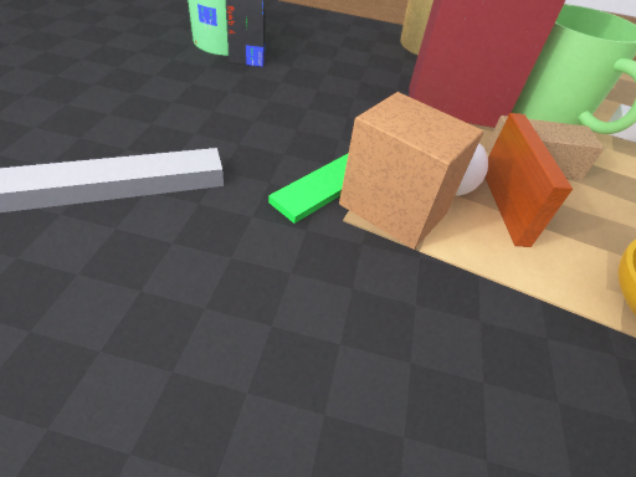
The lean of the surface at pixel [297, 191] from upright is 90°.
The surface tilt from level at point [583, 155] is 90°.
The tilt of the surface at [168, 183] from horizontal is 90°.
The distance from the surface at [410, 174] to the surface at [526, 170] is 8.9 cm.
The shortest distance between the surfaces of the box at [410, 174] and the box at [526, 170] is 4.1 cm.
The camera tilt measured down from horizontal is 47°.
